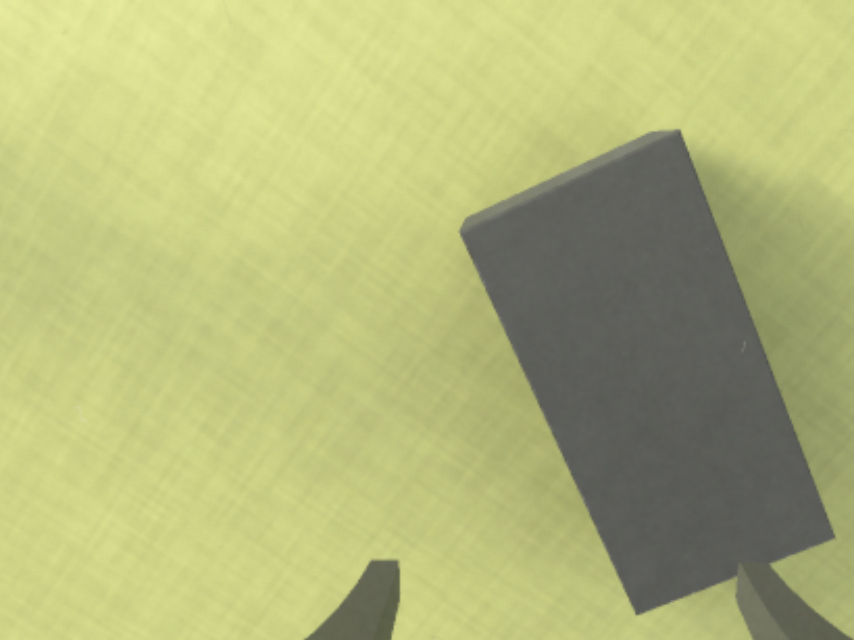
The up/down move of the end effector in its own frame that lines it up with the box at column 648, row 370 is 0.012 m up.
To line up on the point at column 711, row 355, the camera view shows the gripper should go up.
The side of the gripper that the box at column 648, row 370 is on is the right.
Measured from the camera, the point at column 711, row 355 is 0.238 m away.
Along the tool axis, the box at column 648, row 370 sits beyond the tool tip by 0.095 m.
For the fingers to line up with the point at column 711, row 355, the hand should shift 0.046 m to the right.
